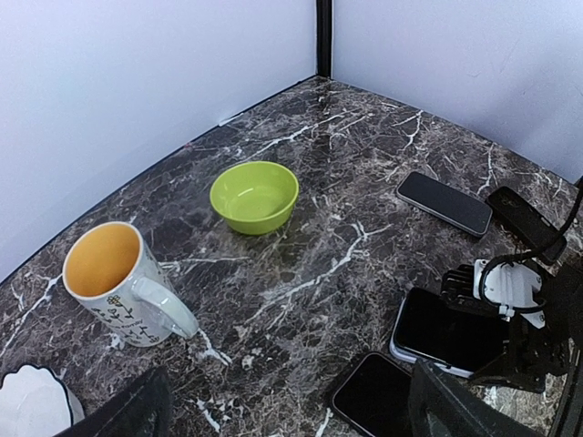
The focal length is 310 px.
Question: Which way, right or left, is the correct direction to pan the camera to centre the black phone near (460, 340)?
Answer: right

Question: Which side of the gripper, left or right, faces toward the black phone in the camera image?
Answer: right

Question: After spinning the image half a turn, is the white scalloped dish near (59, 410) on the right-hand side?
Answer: yes

